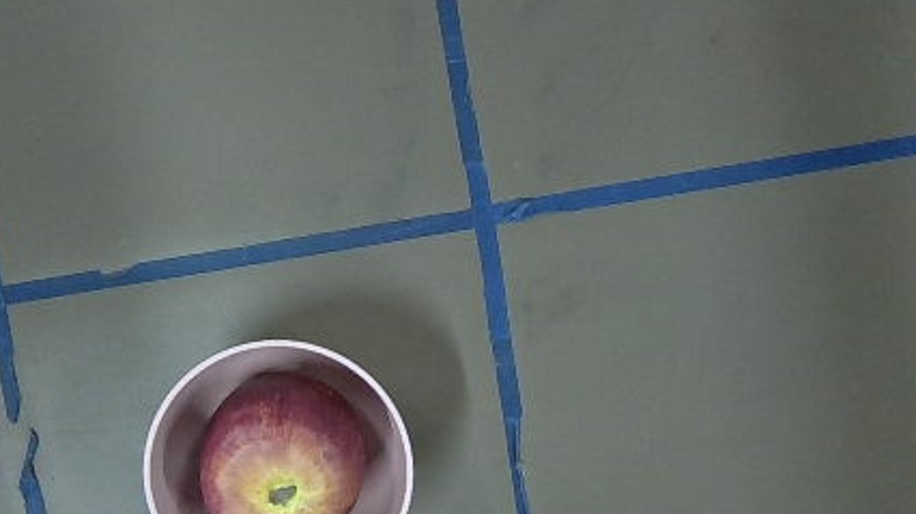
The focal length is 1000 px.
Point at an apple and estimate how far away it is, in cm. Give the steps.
Position in the image: (280, 465)
Edges: (203, 446), (364, 478)
Size in the image = √((364 − 203)² + (478 − 446)²) = 164 px
Real size ≈ 7.3 cm
Depth = focal length × real size / size in the image = 1000 × 7.3 / 164 = 44.5 cm
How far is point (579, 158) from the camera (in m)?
0.49
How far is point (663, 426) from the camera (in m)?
0.50
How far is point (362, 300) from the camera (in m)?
0.49
